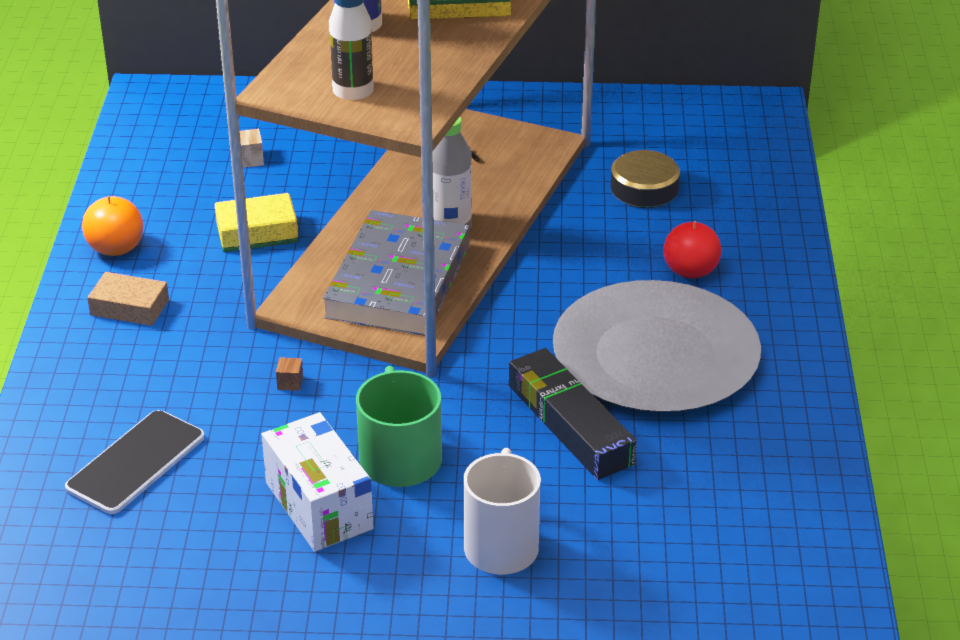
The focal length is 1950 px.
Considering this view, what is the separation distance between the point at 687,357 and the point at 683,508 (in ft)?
0.783

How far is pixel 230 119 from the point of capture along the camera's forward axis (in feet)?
6.690

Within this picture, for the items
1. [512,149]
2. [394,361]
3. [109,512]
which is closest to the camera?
[109,512]

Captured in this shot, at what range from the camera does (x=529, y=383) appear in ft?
6.841

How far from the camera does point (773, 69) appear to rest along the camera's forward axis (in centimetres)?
261.6

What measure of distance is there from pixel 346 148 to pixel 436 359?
457 millimetres

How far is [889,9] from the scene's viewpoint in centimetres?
441.2

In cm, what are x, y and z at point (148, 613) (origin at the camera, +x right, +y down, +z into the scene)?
(-31.9, 28.2, 187.1)

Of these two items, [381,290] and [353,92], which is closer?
[353,92]

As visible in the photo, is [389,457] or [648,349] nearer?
[389,457]

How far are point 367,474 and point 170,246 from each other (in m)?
0.479

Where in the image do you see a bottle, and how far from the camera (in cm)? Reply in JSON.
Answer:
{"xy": [452, 178], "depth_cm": 227.7}

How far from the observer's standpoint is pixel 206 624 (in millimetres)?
1860

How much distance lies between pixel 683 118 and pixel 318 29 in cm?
61.0

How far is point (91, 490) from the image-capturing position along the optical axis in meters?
1.994

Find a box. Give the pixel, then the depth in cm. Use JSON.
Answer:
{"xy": [318, 481], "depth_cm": 191.4}

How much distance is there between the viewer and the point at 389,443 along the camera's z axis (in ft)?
6.475

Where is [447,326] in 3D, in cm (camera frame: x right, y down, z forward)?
(-3.7, 0.7, 219.6)

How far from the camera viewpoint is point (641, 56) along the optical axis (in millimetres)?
2611
